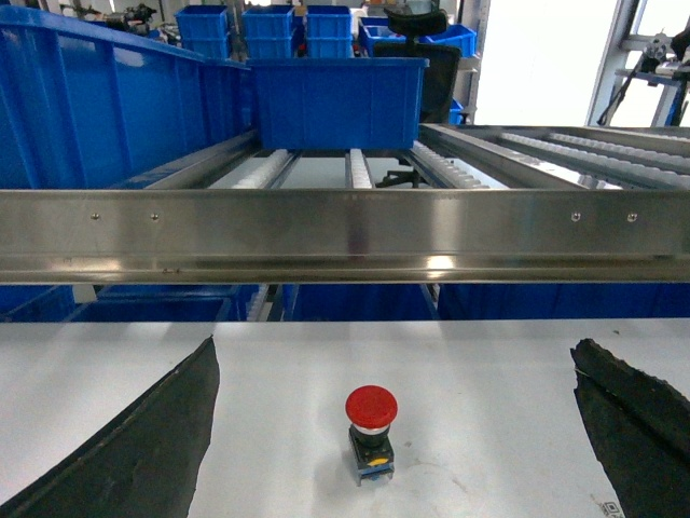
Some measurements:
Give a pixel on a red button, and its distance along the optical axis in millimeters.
[372, 433], 312mm

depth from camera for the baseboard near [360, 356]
not in the image

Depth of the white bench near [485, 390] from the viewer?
approximately 427mm

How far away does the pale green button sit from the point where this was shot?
not in this picture

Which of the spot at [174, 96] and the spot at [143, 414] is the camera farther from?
the spot at [174, 96]

